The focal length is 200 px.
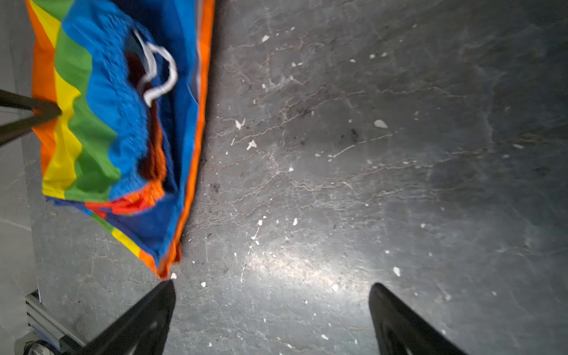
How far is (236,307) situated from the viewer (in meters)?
0.222

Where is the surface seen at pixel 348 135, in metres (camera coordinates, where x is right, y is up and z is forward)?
(0.059, 0.030, 0.158)

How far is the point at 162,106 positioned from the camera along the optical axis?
204 millimetres

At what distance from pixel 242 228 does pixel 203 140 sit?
0.099 m

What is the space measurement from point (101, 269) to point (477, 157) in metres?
0.501

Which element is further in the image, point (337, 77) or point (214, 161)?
point (214, 161)

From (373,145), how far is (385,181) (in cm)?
2.7

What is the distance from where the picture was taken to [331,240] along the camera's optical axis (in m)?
0.171

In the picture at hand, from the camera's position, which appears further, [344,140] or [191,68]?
[191,68]

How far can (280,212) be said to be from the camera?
188 millimetres

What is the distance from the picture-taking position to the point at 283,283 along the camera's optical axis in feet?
0.635

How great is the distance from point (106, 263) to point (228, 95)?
1.116 feet

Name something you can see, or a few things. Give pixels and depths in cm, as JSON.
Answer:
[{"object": "striped cloth", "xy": [102, 122], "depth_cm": 20.8}]

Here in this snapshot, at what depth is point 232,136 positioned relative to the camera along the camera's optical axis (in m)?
0.204

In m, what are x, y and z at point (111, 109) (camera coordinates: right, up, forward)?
(-0.158, 0.061, 0.194)

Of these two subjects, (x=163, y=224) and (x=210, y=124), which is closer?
(x=210, y=124)

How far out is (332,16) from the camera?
155 mm

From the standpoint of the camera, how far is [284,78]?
0.176 meters
